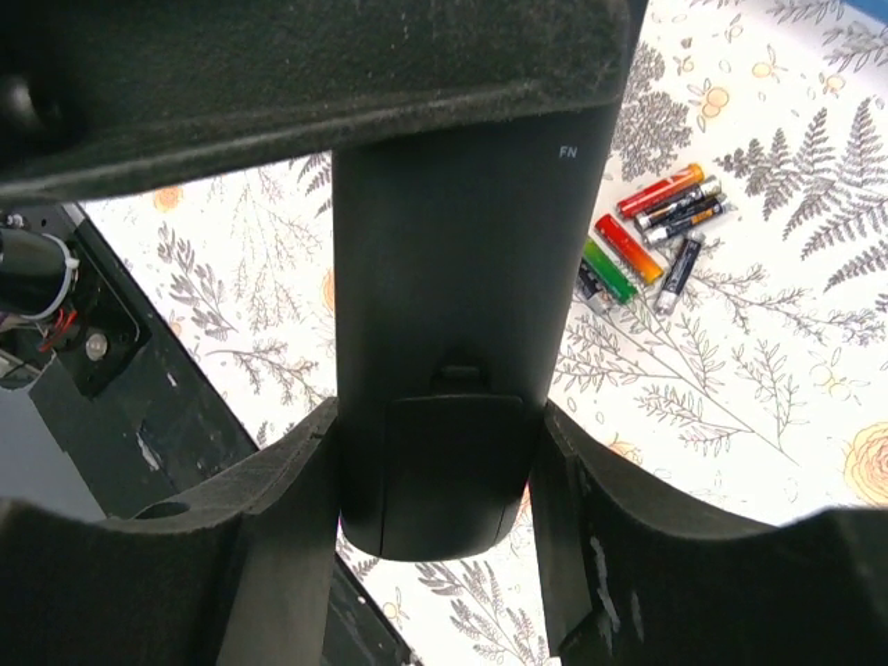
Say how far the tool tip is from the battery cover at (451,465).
about 33 millimeters
